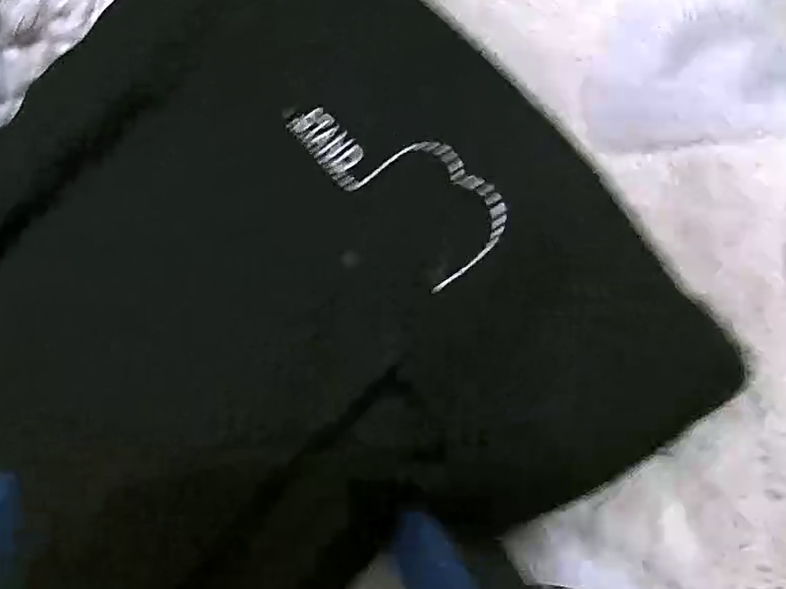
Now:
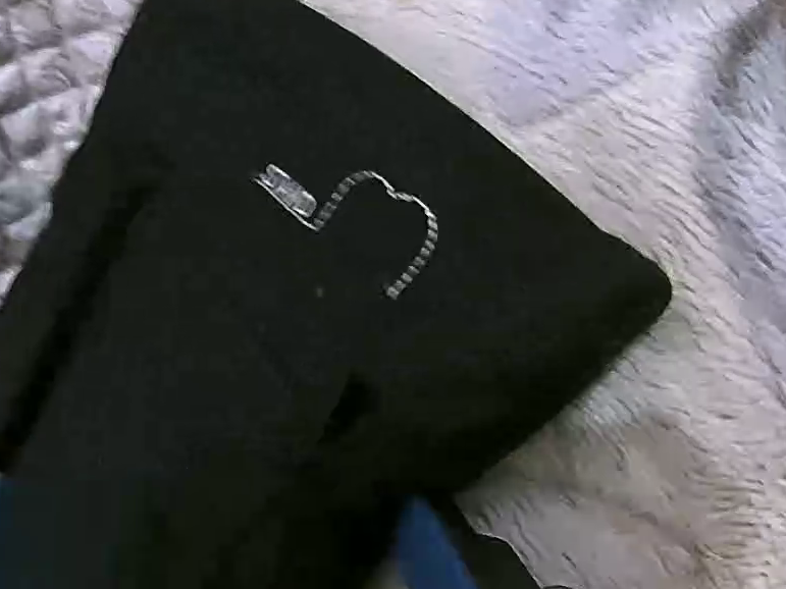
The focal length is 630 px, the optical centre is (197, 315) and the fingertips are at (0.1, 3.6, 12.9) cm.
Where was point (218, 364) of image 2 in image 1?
[220, 297]
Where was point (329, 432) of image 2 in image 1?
[347, 418]
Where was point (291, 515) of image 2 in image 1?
[291, 500]
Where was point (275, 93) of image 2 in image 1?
[336, 39]
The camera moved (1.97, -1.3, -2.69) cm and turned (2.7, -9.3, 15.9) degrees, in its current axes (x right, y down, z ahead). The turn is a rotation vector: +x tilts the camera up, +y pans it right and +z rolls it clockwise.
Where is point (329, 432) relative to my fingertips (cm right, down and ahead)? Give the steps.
In image 1: (347, 418)
Lens distortion: small
With the camera's turn undone = (347, 418) rotated by (-2.7, 9.3, -15.9) degrees = (490, 392)
Shift in x = 490 - 329 = 161 px
Pixels from centre = 490 - 197 = 293 px
Depth = (focal length * move right - pixels from centre * move ahead) / shift = (630 * 1.97 - 293 * (-2.69)) / 161 = (1241.1 - (-788.17)) / 161 = 2029.27 / 161 = 12.6 cm
Right of the camera = (x - centre x) * depth / focal length = (329 - 197) * 12.6 / 630 = 2.6 cm
Down from the camera = (y - centre y) * depth / focal length = (432 - 315) * 12.6 / 630 = 2.3 cm
From the fingertips = (right, down, depth) - fingertips = (2.6, 2.3, 12.6) - (0.1, 3.6, 12.9) = (2.5, -1.3, -0.3) cm
If I closed now, would that point be between the fingertips? maybe
